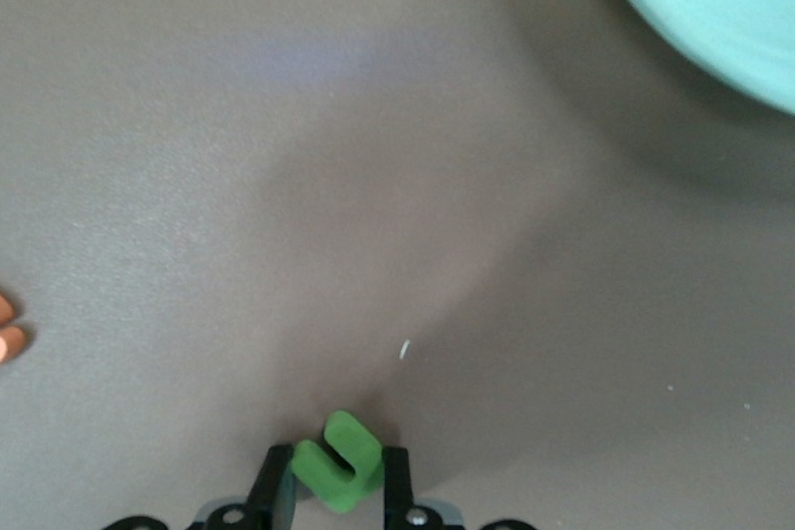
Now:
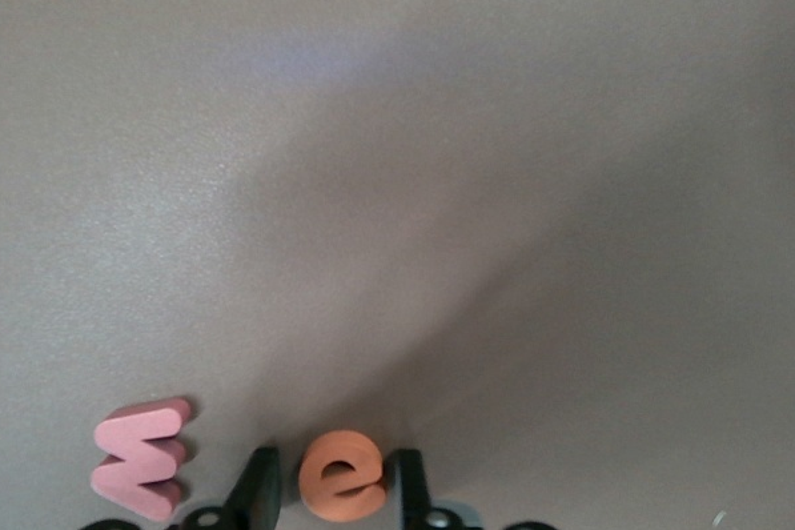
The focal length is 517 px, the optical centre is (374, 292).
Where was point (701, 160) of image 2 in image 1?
out of view
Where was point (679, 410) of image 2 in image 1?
[328, 230]
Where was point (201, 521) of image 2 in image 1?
on the gripper
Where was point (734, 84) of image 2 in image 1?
out of view
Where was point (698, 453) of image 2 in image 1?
[360, 278]
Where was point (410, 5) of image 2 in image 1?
out of view
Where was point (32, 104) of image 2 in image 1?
out of view
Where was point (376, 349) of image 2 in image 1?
out of view
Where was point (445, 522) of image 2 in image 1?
on the gripper
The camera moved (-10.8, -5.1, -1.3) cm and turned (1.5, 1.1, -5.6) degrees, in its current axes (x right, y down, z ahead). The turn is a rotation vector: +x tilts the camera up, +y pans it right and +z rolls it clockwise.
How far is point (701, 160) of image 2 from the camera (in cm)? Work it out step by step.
Match in image 1: out of view, so can't triangulate
Depth ≈ 14.4 cm
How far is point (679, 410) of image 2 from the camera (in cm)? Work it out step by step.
Match in image 1: (328, 230)
Lens distortion: small
With the camera's turn undone = (328, 230) rotated by (-1.5, -1.1, 5.6) degrees = (324, 239)
Disparity in x = 324 - 679 = -355 px
Pixels from centre = 324 - 374 = -50 px
Depth = (focal length * move right - pixels from centre * move ahead) / disparity = (517 * (-10.8) - (-50) * (-1.3)) / (-355) = (-5583.6 - 65) / (-355) = -5648.6 / (-355) = 15.9 cm
